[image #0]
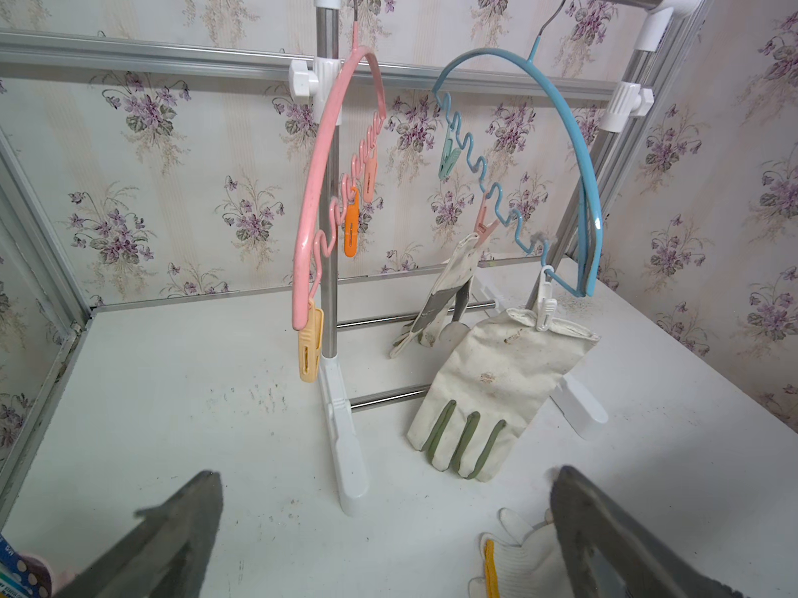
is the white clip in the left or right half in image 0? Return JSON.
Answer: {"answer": "right"}
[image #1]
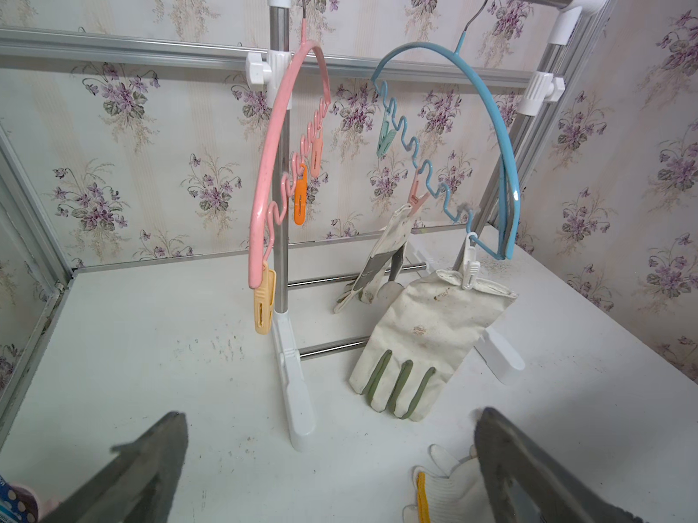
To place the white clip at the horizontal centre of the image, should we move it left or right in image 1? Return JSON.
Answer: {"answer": "left"}
